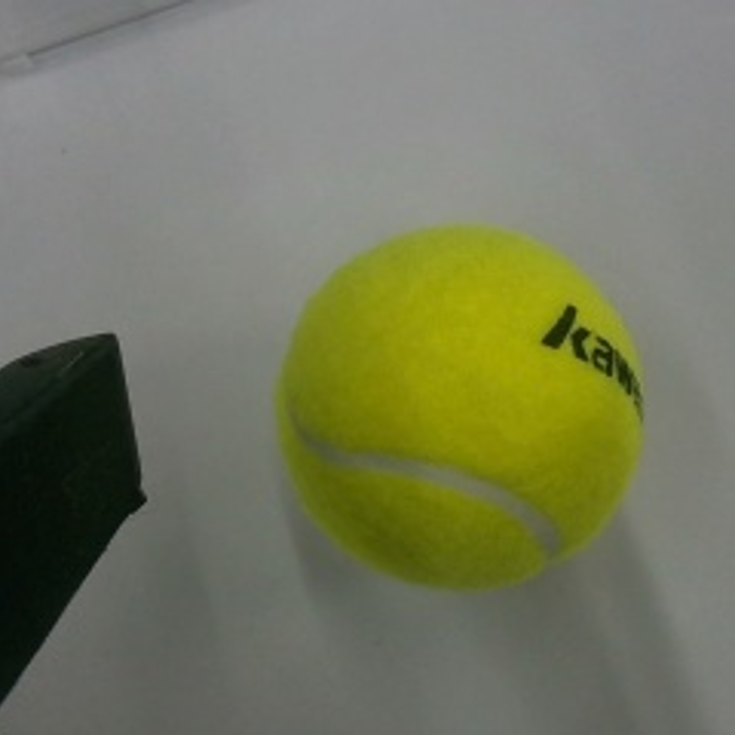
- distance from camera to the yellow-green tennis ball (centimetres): 9
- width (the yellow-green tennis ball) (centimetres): 6
